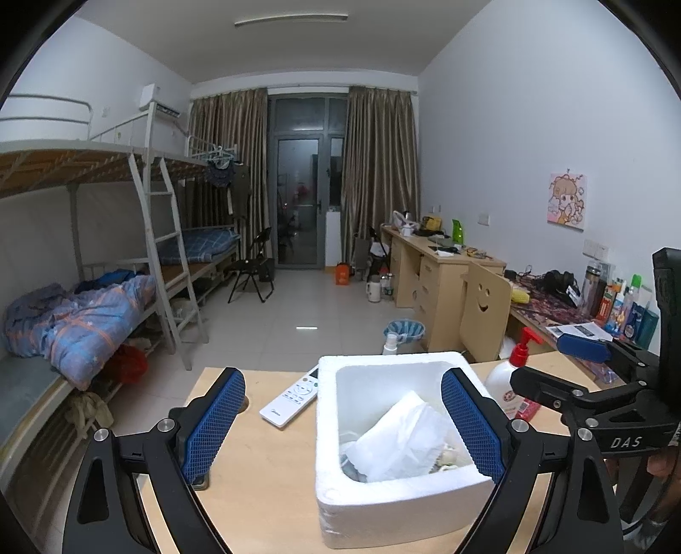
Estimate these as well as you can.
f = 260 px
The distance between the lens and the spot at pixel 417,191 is 331 cm.
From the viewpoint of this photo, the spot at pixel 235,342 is 192 cm away.
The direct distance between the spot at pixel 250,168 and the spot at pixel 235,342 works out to 242 cm.
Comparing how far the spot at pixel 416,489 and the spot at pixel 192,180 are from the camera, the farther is the spot at pixel 192,180.
